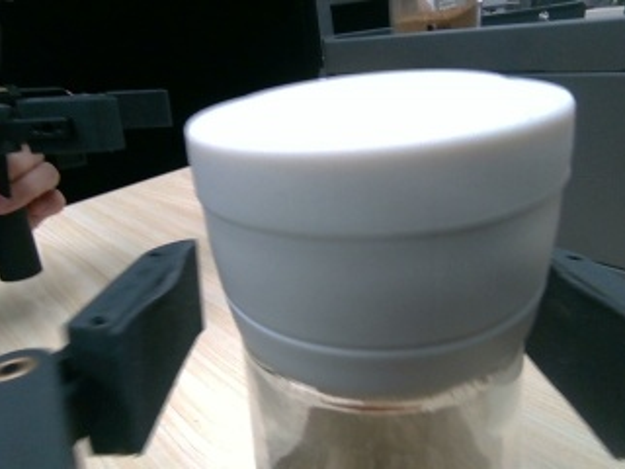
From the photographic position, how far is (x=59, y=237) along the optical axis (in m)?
0.394

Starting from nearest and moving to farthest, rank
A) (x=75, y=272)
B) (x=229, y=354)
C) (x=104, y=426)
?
1. (x=104, y=426)
2. (x=229, y=354)
3. (x=75, y=272)

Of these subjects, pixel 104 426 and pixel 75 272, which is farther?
pixel 75 272

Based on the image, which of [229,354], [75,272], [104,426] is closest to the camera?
[104,426]

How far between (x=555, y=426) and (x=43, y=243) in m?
0.412

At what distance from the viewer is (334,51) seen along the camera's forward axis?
27.6 cm

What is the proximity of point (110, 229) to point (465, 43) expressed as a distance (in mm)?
340

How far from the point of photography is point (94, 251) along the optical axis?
0.360 meters

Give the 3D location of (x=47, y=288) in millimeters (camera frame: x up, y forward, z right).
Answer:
(-39, 309, -193)

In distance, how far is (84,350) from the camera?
63mm

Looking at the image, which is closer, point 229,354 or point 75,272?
point 229,354

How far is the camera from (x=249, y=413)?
18.9 cm

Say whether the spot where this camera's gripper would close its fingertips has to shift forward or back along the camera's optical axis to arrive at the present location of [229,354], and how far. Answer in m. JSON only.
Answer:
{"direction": "forward", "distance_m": 0.113}

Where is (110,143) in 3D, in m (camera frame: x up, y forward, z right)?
(0.046, 0.215, -0.102)

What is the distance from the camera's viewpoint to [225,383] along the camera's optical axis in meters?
0.206

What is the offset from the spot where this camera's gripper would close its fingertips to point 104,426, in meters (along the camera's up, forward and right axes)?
(-0.024, -0.045, -0.043)

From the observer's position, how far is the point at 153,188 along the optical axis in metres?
0.501

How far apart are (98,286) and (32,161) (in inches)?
3.81

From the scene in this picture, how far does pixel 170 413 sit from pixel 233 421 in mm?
30

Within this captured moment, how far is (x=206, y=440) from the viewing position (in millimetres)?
176

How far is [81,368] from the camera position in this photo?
6.4 cm

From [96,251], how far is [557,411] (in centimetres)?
34.4

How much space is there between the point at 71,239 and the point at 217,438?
0.947ft

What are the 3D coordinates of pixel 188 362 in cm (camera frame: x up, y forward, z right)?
(-6.7, 22.1, -6.5)

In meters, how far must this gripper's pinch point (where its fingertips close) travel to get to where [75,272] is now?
0.291
